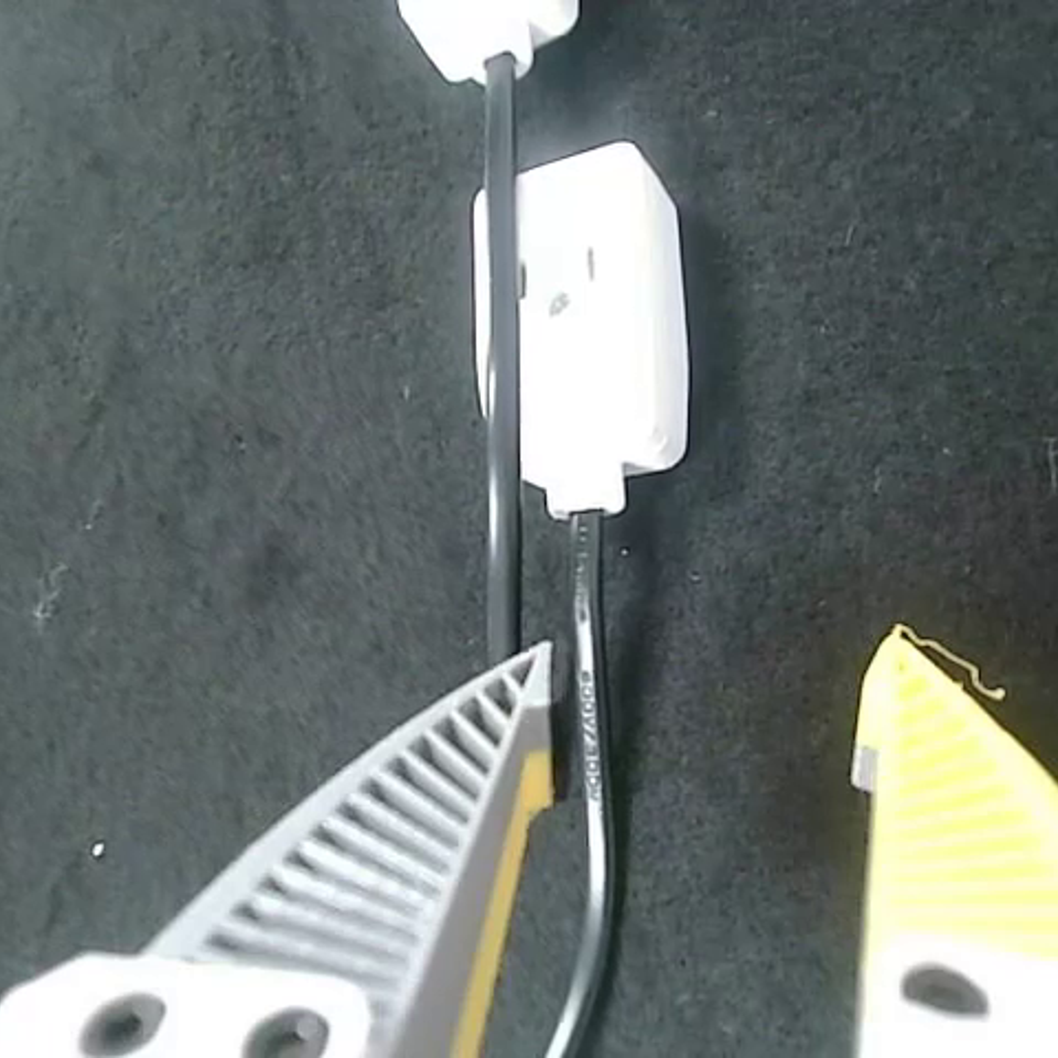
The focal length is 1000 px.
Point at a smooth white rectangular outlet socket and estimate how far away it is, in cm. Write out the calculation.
Location: (598, 221)
Opposite edges: (601, 148), (606, 512)
Size in pixels = √((606 − 601)² + (512 − 148)²) = 364 px
Real size ≈ 5.6 cm
Depth = focal length × real size ÷ size in pixels = 1000 × 5.6 ÷ 364 = 15.4 cm
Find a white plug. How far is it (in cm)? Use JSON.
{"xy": [461, 34], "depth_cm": 17.4}
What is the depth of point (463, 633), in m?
0.170
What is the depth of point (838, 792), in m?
0.143
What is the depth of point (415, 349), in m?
0.186
